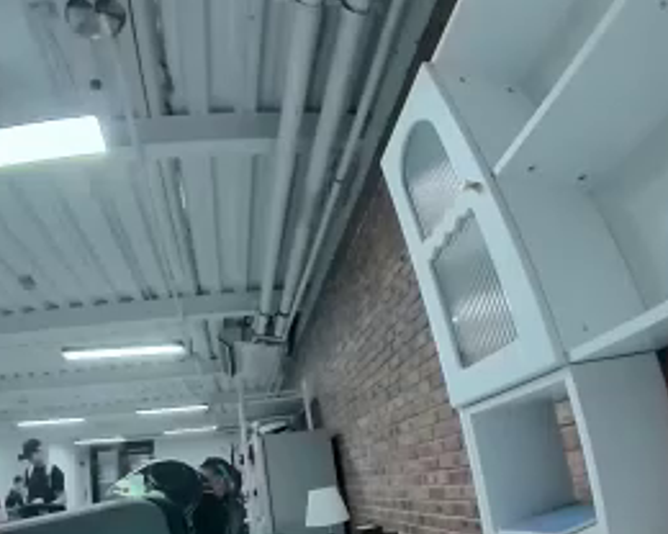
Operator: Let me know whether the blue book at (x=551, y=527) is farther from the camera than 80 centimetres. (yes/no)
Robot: no
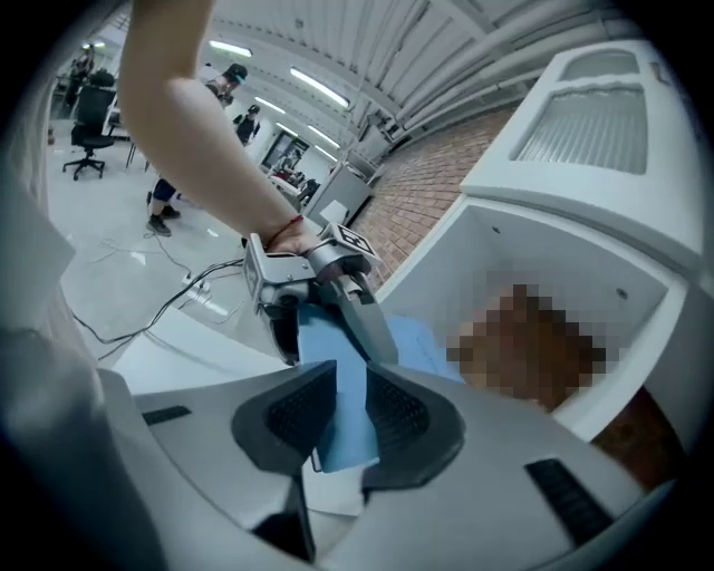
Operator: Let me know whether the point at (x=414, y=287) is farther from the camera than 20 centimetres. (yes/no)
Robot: yes
